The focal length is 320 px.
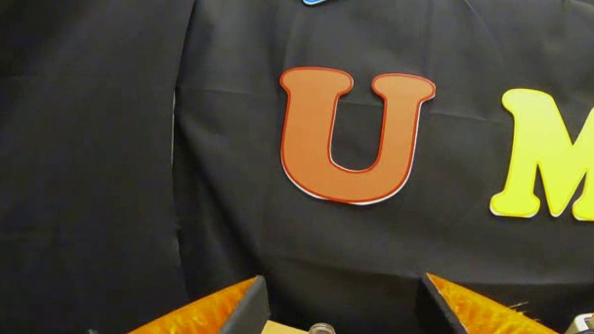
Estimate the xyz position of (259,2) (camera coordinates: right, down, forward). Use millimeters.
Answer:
(-106, -433, 637)

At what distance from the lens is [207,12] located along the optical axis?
2.162 ft

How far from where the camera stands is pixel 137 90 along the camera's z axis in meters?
0.591

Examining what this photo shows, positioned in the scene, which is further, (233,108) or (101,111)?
(233,108)

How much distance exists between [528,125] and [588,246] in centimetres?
32.1

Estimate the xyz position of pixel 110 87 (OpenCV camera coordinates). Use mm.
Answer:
(-393, -178, 542)

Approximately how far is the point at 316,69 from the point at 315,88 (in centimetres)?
4.4

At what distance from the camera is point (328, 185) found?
600mm

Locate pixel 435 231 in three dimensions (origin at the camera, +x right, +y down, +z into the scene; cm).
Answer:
(25.1, 13.9, 52.5)

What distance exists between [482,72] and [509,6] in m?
0.196

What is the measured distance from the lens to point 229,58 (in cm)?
66.0

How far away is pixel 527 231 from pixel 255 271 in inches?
23.28

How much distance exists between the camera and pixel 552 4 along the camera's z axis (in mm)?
402

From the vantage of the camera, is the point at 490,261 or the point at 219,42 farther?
the point at 219,42

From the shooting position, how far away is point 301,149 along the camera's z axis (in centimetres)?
61.8

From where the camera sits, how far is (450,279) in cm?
50.6

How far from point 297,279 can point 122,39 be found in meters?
0.688

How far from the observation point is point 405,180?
547 millimetres

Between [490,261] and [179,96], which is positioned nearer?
[490,261]

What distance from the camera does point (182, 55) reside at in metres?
0.683

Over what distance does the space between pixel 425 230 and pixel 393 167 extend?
150mm
